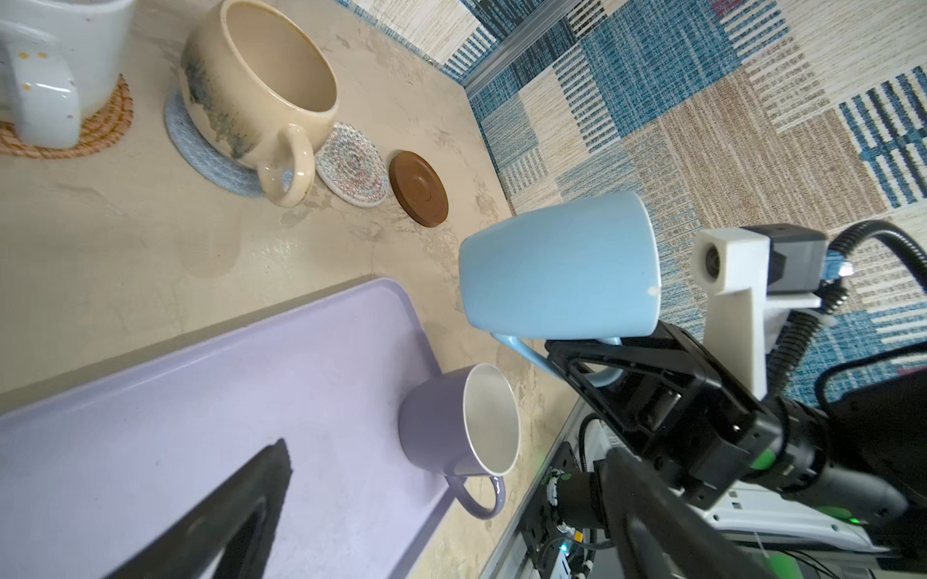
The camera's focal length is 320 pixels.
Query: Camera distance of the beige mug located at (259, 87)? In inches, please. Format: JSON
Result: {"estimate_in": 8.2}
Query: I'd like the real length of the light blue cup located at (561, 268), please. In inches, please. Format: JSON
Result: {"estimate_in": 4.2}
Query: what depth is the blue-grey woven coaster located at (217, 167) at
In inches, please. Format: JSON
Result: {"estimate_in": 10.3}
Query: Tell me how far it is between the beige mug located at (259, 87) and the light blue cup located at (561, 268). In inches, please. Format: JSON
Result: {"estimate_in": 8.5}
